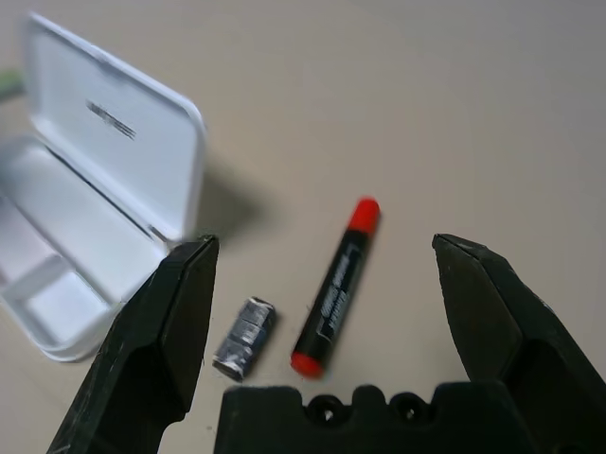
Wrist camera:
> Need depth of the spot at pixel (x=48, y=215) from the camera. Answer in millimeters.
about 266 millimeters
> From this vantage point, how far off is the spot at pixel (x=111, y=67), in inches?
about 9.1 inches
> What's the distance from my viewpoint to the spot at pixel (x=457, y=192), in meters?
about 0.274 meters
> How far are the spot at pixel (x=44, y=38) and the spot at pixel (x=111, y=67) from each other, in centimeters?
about 8.2 centimeters
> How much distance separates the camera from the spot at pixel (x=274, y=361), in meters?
about 0.204 meters
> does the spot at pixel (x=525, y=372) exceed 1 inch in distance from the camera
yes
